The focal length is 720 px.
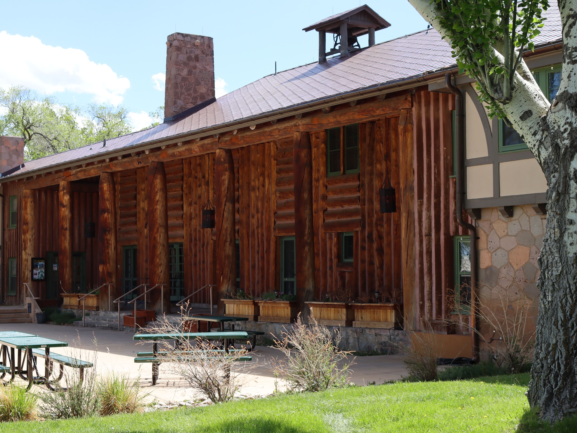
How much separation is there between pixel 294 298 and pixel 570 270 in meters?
10.1

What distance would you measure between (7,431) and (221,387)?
8.06ft

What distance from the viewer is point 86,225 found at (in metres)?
25.1

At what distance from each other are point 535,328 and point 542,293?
11.1ft

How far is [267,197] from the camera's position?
59.7 feet

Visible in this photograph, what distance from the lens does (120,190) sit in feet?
78.2

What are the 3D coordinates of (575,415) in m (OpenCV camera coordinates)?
(2.15, 1.49, 5.40)

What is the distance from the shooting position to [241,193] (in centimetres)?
1901

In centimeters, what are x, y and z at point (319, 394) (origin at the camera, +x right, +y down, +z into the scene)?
(34, 197, 799)

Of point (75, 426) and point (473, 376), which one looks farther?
point (473, 376)

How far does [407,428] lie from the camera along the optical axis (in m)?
5.98

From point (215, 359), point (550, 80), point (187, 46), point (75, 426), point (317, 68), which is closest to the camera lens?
point (75, 426)

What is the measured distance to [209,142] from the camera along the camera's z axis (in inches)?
672

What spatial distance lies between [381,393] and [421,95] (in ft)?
20.6

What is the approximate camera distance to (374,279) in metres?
15.1

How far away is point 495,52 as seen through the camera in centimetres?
618

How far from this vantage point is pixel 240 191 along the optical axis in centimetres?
1910

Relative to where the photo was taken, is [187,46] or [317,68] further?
[187,46]

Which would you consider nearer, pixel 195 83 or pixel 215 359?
pixel 215 359

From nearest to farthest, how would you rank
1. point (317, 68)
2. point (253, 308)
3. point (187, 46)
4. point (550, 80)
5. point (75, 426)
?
point (75, 426), point (550, 80), point (253, 308), point (317, 68), point (187, 46)

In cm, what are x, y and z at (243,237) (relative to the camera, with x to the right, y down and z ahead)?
(-117, 55, 1875)

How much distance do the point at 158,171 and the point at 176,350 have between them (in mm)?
11197

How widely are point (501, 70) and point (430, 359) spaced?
4.44m
